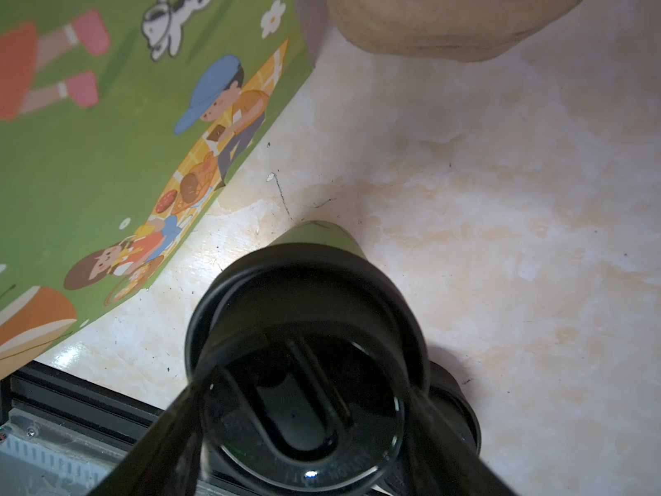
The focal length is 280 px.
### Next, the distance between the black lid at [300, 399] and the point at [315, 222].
13.6 cm

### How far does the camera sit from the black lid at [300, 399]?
8.2 cm

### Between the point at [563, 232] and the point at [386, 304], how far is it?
17.5 cm

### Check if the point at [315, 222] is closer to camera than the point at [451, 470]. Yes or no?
no

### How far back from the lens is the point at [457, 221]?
20.4 cm

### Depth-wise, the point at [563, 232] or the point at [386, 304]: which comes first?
the point at [386, 304]

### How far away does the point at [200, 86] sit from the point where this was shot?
9.6 cm

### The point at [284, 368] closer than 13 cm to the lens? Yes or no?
yes

